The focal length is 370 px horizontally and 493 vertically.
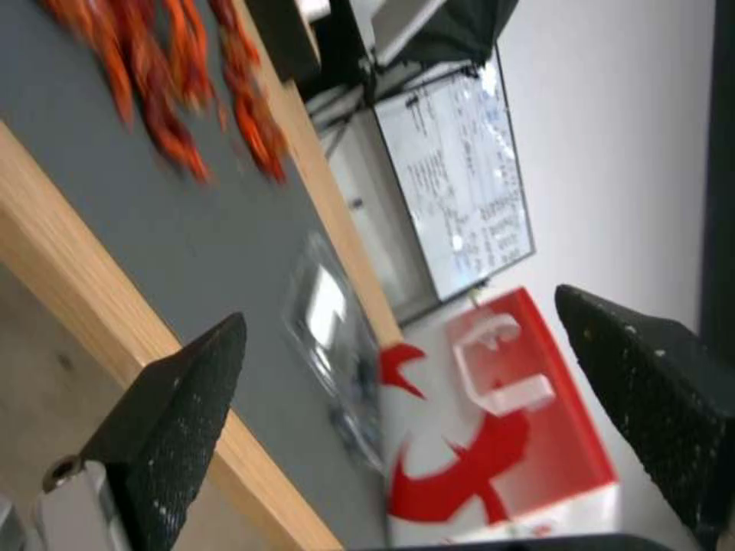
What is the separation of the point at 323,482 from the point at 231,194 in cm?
23.2

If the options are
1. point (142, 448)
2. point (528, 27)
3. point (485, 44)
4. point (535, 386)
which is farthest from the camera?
point (528, 27)

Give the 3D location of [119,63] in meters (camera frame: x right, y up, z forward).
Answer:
(-0.166, 0.110, 0.250)

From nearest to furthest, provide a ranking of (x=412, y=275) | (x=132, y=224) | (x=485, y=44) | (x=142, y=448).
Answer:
(x=142, y=448) → (x=132, y=224) → (x=485, y=44) → (x=412, y=275)

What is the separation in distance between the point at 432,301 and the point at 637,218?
71.56 inches

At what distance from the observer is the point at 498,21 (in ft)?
4.460

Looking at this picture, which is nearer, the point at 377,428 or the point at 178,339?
the point at 178,339

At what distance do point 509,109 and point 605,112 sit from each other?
2.345ft

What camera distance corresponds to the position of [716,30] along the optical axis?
2499 mm

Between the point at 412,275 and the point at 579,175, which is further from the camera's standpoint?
the point at 412,275

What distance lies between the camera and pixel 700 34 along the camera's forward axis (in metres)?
2.502

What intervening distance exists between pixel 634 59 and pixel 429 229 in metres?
1.651

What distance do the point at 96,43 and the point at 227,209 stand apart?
5.44 inches

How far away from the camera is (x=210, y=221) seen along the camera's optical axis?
32.4cm

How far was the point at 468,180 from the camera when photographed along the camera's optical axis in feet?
9.426

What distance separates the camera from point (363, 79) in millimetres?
2057

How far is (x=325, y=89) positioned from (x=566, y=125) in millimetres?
1815

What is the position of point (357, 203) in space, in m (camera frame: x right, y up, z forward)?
(-0.076, 0.497, 3.216)

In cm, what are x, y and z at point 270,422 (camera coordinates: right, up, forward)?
(-8.1, -9.0, 31.7)

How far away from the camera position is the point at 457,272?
130.34 inches

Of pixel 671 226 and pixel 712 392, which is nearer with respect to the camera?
pixel 712 392

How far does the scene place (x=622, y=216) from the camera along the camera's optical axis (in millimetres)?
3087

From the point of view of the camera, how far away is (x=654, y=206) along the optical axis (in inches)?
120.08
